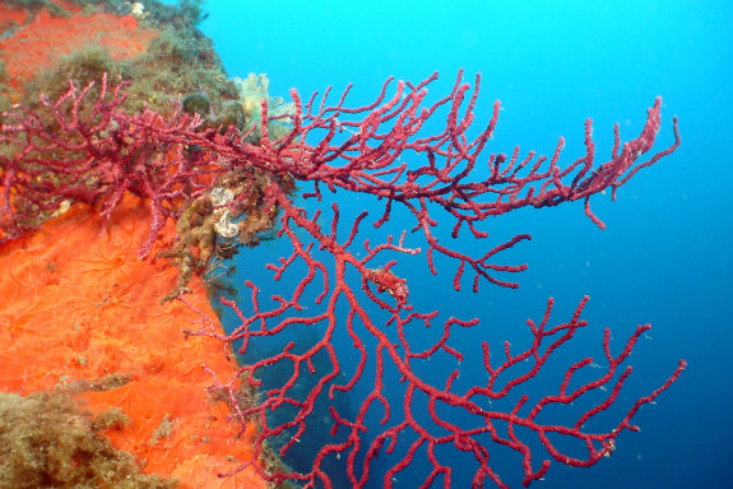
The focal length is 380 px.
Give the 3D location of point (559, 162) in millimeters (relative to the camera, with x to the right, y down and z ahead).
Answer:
(18139, -7704, 36200)

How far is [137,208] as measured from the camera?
4.13m

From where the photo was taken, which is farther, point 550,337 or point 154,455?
point 550,337

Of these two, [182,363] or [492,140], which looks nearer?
[182,363]

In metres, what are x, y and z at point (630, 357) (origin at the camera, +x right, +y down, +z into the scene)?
(19.61, 8.40, 28.70)

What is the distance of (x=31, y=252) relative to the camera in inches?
145

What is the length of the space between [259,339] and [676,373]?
16311 mm

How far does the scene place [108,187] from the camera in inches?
145

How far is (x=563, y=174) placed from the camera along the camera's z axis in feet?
9.36

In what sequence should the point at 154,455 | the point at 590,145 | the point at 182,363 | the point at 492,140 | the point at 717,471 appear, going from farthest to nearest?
the point at 492,140 → the point at 717,471 → the point at 182,363 → the point at 154,455 → the point at 590,145

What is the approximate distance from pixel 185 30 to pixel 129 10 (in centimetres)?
84

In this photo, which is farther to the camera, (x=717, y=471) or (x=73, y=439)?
(x=717, y=471)

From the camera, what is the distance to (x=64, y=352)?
339cm

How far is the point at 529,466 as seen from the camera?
2152 mm

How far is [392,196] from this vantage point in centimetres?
316

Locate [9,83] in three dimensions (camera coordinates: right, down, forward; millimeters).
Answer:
(-4014, -1804, 4269)

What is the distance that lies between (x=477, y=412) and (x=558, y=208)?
1615 inches

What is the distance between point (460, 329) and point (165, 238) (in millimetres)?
29699

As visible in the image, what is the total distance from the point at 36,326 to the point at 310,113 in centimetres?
312

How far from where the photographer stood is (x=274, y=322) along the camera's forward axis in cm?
1857

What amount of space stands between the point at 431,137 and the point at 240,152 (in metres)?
1.71

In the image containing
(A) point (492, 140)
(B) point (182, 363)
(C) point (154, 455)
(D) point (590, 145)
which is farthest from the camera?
(A) point (492, 140)

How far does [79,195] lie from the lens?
3740mm
